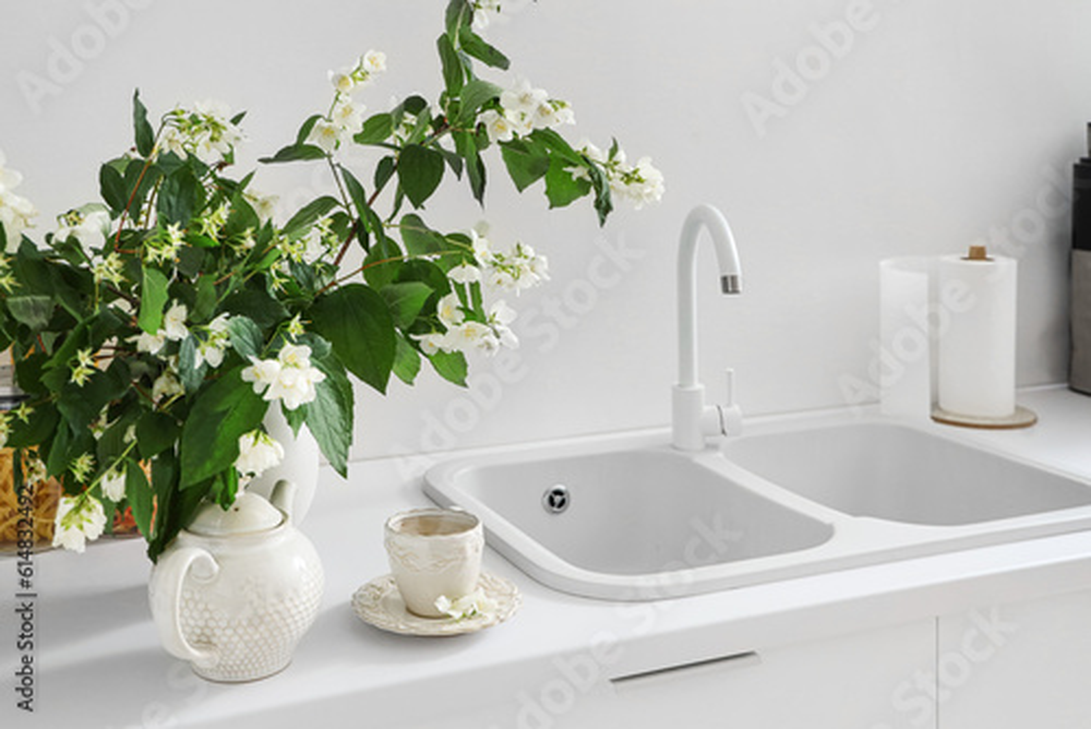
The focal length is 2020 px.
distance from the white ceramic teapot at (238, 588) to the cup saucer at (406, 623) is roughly 18cm
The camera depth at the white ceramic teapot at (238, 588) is 177cm.
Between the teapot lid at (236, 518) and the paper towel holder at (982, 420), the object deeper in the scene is the paper towel holder.
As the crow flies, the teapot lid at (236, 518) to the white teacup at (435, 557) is 19cm.
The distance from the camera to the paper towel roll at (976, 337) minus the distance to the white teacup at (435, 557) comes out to 74cm.
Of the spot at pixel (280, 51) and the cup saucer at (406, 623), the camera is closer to the cup saucer at (406, 623).
